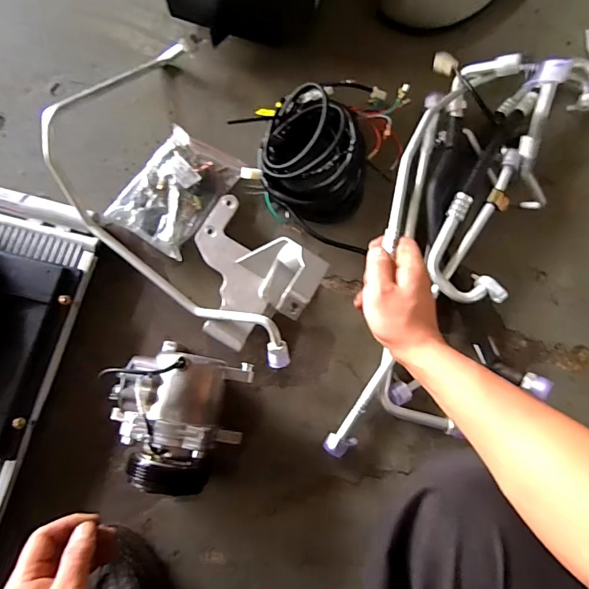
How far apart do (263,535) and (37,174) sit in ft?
1.97

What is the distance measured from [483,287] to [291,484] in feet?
1.21

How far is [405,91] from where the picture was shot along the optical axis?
0.60m

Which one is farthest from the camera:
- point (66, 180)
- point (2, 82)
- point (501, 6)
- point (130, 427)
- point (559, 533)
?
point (501, 6)

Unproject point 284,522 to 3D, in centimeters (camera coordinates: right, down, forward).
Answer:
(-1.3, 30.5, 56.8)

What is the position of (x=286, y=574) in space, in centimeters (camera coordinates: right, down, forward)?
(-1.1, 36.9, 55.9)

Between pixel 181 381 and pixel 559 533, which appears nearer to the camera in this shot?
pixel 559 533

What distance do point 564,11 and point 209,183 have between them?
0.69 metres

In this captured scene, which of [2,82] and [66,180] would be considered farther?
[2,82]

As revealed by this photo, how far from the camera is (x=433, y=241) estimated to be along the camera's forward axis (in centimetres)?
60.0

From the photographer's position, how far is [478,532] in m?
0.34

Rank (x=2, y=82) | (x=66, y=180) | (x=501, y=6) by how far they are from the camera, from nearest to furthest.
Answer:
(x=66, y=180) < (x=2, y=82) < (x=501, y=6)

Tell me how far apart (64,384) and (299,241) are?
387mm

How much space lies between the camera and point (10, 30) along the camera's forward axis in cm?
64.8

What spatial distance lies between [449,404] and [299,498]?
0.961 ft

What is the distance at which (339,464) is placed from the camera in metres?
0.58

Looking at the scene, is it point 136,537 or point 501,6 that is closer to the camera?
point 136,537

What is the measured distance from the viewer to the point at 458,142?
25.23 inches

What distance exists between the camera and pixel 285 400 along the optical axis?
59.1cm

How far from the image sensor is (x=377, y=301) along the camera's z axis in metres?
0.40

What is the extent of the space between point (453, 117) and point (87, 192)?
525mm

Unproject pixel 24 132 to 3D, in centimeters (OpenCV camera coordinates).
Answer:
(-40.2, -24.2, 63.3)

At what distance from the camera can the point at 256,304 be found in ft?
1.93
